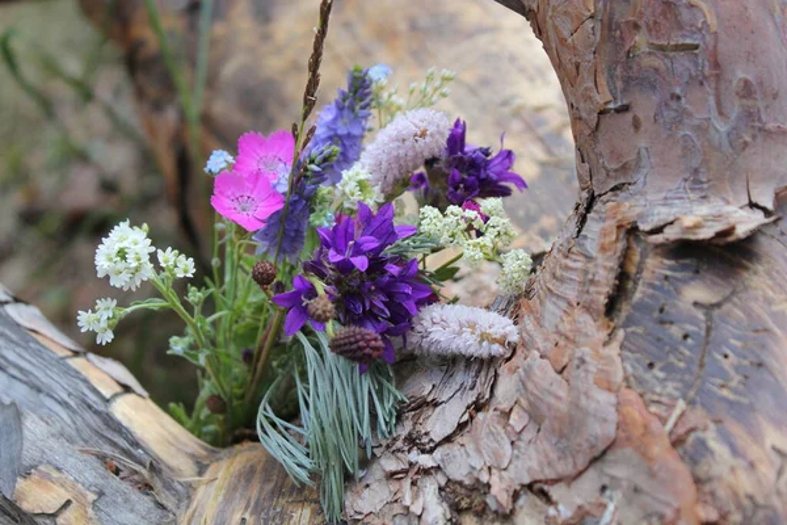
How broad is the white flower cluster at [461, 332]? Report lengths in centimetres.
The estimated width of the white flower cluster at [461, 332] is 1.7cm.

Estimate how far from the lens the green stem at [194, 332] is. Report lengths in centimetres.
Measured from the camera, the green stem at [194, 332] is 39.8cm away.

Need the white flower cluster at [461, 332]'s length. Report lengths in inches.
Along its longest axis, the white flower cluster at [461, 332] measures 1.4in.

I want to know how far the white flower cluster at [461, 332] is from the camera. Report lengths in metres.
In this image, the depth of the white flower cluster at [461, 332] is roughly 0.363m.

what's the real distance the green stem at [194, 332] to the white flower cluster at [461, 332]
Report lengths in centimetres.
distance from the green stem at [194, 332] to the white flower cluster at [461, 332] is roughly 10.2cm

